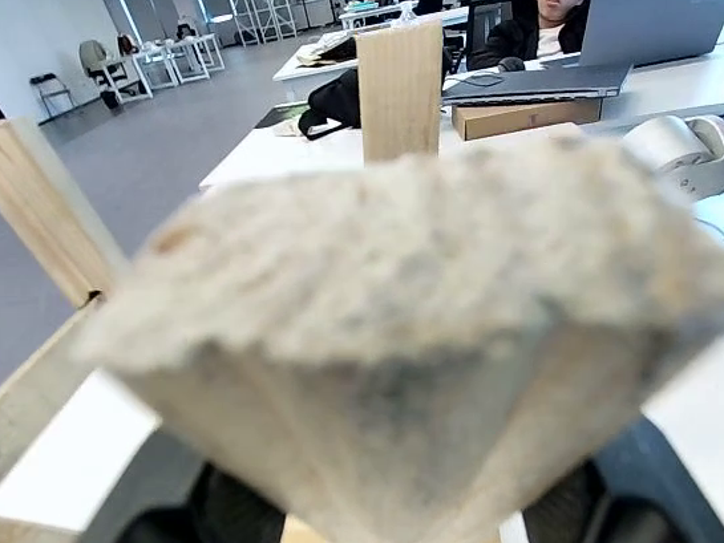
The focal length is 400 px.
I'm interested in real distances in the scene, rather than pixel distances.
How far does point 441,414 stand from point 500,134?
728 millimetres

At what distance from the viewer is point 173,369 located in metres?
0.041

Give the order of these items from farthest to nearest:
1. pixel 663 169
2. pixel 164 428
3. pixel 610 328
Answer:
pixel 663 169
pixel 164 428
pixel 610 328

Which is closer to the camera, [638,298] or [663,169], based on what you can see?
[638,298]

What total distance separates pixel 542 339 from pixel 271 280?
2.9cm

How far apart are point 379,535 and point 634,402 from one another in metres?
0.054

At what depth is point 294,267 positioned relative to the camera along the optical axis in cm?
4.5

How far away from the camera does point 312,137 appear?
834 millimetres

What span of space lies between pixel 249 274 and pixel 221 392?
1.4 centimetres

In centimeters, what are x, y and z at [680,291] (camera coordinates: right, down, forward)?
(3.0, 0.2, 3.7)

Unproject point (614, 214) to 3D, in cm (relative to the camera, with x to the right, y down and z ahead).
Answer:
(2.7, -0.6, 4.3)

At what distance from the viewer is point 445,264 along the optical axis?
0.139 ft

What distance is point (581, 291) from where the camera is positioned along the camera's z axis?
1.51 inches

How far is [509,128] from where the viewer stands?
69.3cm

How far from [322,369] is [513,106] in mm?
762

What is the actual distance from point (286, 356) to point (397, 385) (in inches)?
0.47

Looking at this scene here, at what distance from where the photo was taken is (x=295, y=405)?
45 mm

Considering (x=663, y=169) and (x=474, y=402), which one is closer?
(x=474, y=402)

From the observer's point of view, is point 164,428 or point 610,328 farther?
point 164,428

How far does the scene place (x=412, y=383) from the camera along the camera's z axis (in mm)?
41

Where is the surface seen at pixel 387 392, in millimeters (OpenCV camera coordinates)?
(3, 13, 42)

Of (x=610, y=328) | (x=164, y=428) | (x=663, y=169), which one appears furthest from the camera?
(x=663, y=169)

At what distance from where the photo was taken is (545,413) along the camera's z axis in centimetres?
4.6
